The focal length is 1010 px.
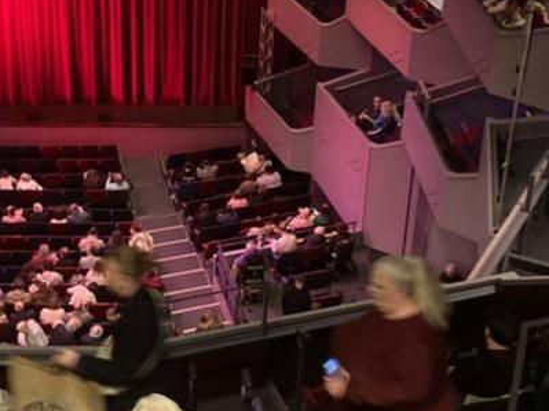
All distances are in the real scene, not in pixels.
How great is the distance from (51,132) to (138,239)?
20.1 ft

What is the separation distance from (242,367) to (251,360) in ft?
0.19

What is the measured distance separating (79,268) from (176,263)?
71.3 inches

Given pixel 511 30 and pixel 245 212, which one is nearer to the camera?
pixel 511 30

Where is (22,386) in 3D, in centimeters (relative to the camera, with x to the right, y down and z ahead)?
(-106, 77, 420)

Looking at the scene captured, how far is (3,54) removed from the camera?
58.5ft

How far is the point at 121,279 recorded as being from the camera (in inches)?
158

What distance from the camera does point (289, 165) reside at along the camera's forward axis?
1477 centimetres

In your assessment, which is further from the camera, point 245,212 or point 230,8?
point 230,8

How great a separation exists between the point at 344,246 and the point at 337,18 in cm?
419

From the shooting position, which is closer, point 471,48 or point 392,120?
point 471,48

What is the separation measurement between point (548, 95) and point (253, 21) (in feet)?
27.0

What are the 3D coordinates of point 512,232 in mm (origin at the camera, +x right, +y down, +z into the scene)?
(1718, 198, 7705)

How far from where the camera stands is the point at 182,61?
1785 centimetres

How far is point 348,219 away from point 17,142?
6.65 m

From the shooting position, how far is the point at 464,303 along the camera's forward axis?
15.9 ft

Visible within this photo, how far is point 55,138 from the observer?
17201mm

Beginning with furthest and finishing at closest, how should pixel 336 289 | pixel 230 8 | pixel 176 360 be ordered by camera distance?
pixel 230 8
pixel 336 289
pixel 176 360

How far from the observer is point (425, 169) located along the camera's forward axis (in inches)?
452

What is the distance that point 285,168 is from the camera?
1620cm

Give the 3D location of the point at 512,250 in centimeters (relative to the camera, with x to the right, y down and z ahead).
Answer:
(183, 35, 820)

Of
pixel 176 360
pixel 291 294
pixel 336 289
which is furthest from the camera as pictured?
pixel 336 289

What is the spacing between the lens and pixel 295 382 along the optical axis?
5.03 meters
